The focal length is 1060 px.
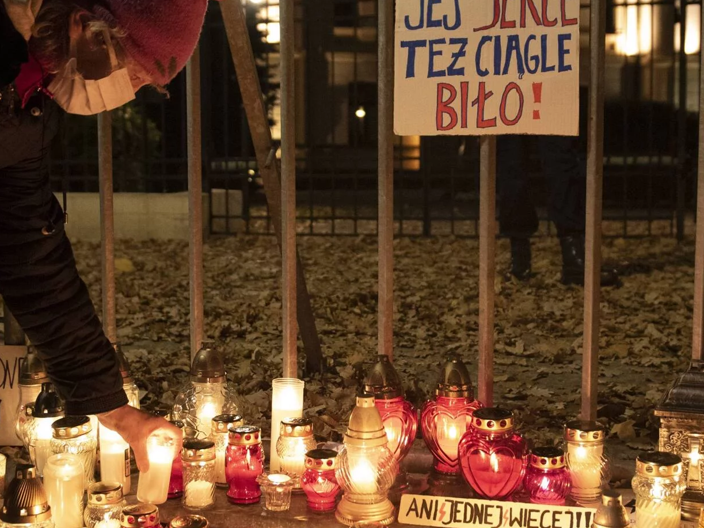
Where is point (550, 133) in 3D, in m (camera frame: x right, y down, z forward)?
(0.63, -0.42, 3.38)

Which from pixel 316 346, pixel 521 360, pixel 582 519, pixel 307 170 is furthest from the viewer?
pixel 307 170

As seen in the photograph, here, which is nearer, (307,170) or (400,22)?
(400,22)

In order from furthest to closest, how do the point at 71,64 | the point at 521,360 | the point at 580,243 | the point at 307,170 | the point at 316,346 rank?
the point at 307,170
the point at 580,243
the point at 521,360
the point at 316,346
the point at 71,64

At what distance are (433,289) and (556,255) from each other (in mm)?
2621

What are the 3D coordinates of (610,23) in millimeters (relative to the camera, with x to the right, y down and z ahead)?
(6593, -6140, 27106)

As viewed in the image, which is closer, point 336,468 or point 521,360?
point 336,468

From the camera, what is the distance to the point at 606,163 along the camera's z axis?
13273 mm

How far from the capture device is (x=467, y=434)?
129 inches

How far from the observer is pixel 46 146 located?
2.79 meters

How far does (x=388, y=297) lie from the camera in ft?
12.3

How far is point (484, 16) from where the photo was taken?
347 centimetres

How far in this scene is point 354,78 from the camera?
12685 mm

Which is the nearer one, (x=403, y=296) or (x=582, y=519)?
(x=582, y=519)

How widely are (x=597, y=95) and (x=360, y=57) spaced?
22.4 meters

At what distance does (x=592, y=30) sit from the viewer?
3.58 metres

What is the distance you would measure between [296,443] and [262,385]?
1.92 m

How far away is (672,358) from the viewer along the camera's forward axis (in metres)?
5.86

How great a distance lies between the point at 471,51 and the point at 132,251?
8173 millimetres

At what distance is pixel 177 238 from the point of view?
39.9 ft

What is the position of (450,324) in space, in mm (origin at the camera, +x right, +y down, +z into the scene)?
(648, 398, 6992)

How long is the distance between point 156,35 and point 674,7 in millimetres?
9476

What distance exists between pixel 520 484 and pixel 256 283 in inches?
227
